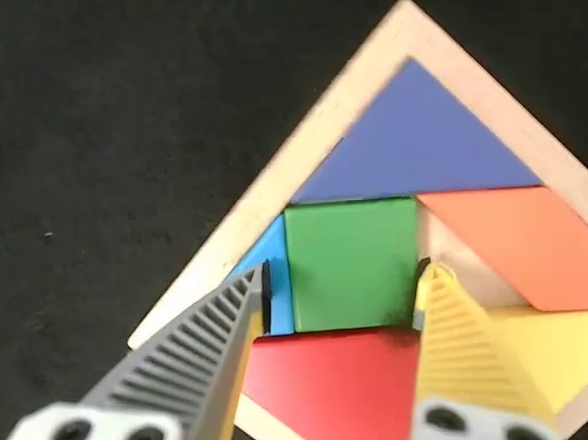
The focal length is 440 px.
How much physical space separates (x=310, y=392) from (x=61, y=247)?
9.1 cm

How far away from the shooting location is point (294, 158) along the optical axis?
126 mm

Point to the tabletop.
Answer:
[105, 129]

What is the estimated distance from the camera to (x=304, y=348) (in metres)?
0.137

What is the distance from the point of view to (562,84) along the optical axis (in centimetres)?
12.7

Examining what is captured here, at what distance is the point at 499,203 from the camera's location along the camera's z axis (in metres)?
0.128

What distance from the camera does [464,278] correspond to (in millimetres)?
139

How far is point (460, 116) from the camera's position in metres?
0.121

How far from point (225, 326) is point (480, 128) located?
0.281 feet

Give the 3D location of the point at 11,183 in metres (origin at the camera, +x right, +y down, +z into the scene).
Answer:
(-0.087, -0.011, 0.137)

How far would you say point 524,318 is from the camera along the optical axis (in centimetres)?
13.3

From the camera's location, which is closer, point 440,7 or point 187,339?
point 187,339

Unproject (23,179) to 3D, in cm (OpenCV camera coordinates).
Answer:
(-8.3, -1.3, 13.6)

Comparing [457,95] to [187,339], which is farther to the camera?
[457,95]

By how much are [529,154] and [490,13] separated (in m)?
0.041

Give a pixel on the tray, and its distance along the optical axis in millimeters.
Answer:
[310,129], 124 millimeters

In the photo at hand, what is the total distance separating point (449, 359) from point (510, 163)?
61mm

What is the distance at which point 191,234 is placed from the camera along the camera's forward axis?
0.454 feet
